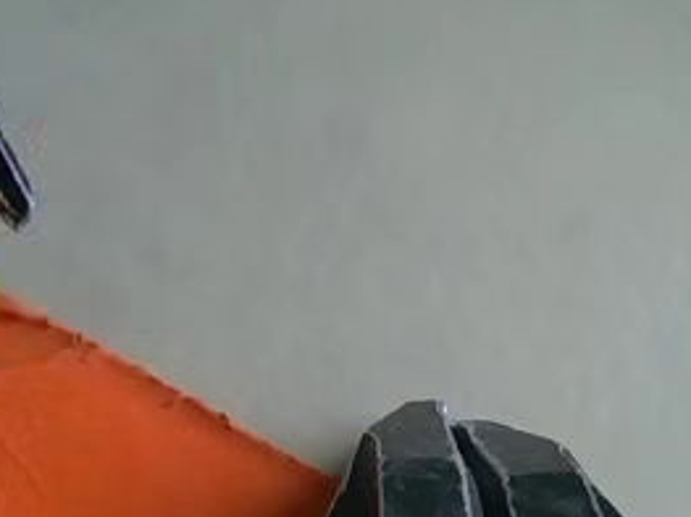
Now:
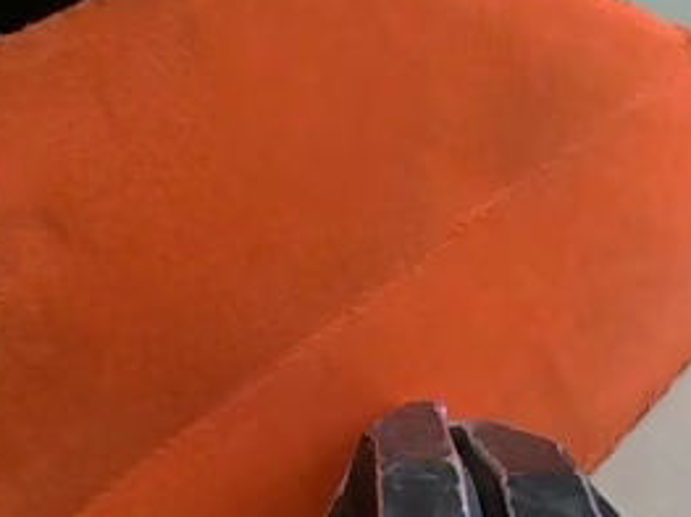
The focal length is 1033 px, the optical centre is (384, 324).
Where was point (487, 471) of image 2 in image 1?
on the gripper
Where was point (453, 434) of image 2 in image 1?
on the gripper
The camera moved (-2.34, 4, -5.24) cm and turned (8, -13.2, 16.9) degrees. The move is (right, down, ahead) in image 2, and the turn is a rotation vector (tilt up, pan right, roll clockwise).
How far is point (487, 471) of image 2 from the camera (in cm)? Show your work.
Same point in image 1: it moves with the camera, so can't triangulate
Depth ≈ 8.6 cm
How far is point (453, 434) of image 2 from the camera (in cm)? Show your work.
Same point in image 1: it moves with the camera, so can't triangulate
Depth ≈ 9.7 cm
